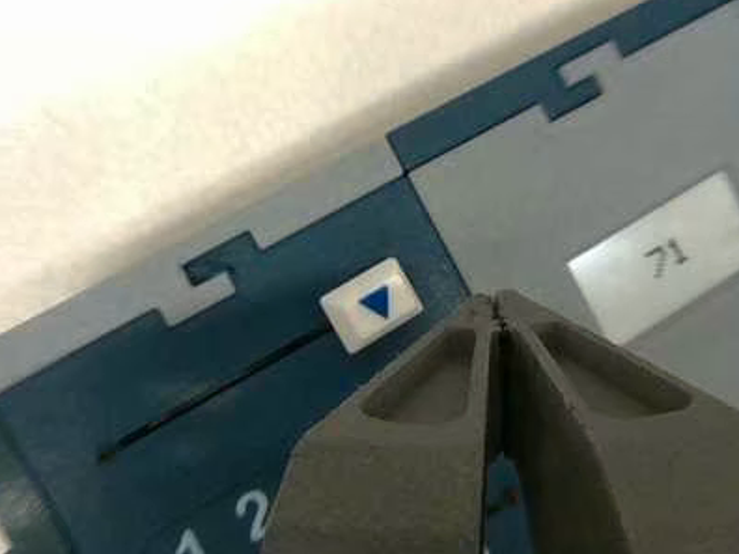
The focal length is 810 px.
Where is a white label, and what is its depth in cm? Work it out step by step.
Position in the image: (689, 247)
Edge pixels: (642, 216), (692, 299)
Apparent size = √((692 − 642)² + (299 − 216)²) = 97 px
Actual size ≈ 2.5 cm
Distance from the camera = focal length × actual size / apparent size = 810 × 2.5 / 97 = 20.9 cm
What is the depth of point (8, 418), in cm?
16.6
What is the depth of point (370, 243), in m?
0.186
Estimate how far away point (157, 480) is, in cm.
17.1
